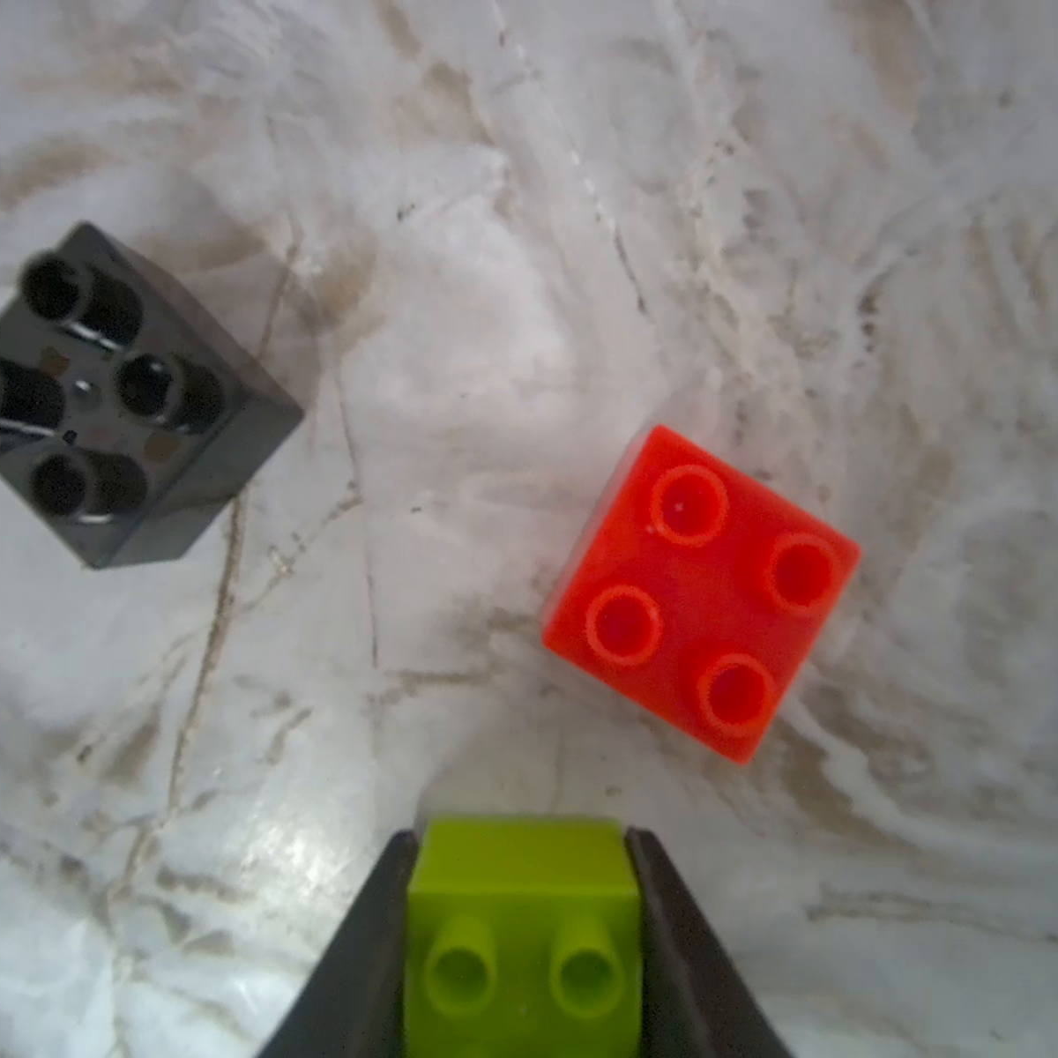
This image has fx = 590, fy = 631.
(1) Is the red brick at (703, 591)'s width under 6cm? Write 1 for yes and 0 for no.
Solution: 1
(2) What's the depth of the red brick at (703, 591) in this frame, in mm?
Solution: 77mm
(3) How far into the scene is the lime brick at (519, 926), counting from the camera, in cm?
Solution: 8cm
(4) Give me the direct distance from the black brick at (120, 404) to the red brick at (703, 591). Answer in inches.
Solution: 3in
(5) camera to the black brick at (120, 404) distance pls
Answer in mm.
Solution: 75mm
